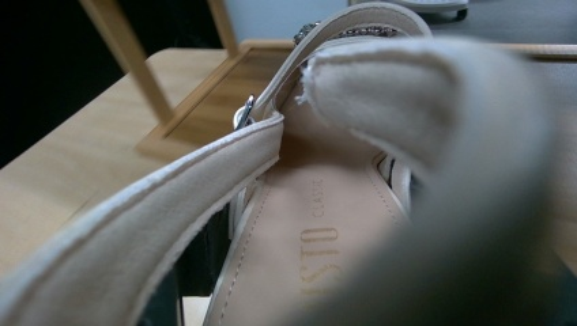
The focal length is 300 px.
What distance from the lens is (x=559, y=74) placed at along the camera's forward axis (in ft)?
0.83

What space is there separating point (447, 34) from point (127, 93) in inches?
59.40

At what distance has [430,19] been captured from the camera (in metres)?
1.55

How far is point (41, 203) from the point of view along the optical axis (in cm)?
26.8

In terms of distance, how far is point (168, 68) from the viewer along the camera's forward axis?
0.42 m

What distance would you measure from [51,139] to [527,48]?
20.31 inches

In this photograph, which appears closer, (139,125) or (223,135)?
(223,135)

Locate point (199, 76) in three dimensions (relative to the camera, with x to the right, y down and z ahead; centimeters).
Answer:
(-11.4, -11.1, 38.1)

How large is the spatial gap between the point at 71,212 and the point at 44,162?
4.13 inches

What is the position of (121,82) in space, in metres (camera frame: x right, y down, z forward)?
(-0.234, -0.114, 0.414)

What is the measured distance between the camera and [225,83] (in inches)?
13.55

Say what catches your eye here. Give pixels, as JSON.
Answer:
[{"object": "sandal", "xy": [320, 224]}]

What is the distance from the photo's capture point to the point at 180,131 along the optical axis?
0.29 meters

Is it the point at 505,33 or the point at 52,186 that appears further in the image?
the point at 505,33

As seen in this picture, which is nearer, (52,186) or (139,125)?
(52,186)

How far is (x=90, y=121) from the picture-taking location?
1.165ft

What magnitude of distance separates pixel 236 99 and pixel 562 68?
0.30 metres

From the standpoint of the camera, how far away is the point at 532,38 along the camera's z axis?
1.26m
